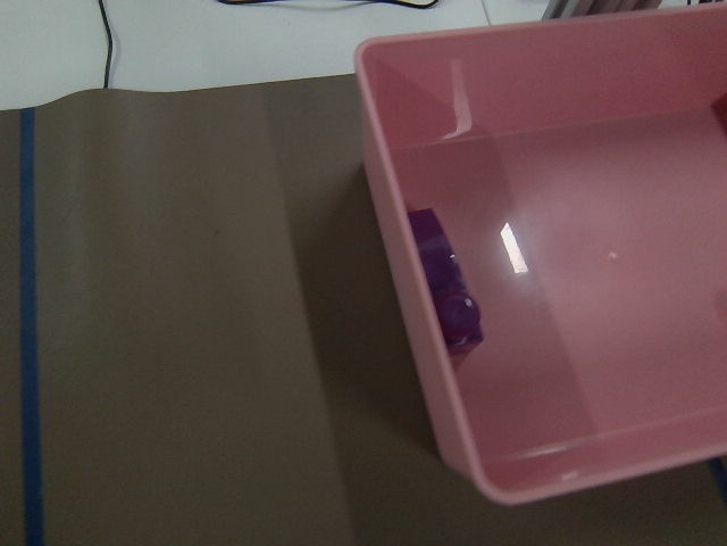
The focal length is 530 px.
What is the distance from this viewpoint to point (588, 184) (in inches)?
14.97

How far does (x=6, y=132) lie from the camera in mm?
366

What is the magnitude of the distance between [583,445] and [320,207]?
0.225 m

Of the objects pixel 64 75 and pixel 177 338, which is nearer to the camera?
pixel 177 338

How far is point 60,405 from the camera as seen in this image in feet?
1.023

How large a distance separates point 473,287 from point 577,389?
0.297 ft

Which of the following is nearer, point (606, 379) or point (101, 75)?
point (606, 379)

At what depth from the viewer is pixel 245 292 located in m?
0.341

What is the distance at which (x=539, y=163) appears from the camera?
383 millimetres

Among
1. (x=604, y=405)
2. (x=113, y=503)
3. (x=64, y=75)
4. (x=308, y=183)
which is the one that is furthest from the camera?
(x=64, y=75)

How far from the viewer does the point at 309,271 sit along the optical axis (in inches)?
13.69

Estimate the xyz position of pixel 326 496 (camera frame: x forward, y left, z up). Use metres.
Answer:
(0.305, 0.022, -0.127)

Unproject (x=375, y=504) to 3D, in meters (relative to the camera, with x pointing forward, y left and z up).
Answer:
(0.305, -0.007, -0.132)

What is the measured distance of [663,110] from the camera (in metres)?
0.406

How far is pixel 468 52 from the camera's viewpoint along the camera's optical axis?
0.308m

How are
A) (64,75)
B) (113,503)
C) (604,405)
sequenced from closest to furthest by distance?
1. (113,503)
2. (604,405)
3. (64,75)

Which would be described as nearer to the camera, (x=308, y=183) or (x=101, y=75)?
(x=308, y=183)

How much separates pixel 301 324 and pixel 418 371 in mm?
79

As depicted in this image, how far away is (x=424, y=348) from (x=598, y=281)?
0.153m

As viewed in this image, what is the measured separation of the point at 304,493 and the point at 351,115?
0.258 m

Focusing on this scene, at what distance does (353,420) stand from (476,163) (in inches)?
7.83

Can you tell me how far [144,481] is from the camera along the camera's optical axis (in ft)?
0.990

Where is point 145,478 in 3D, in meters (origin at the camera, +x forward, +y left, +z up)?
(0.302, 0.125, -0.116)
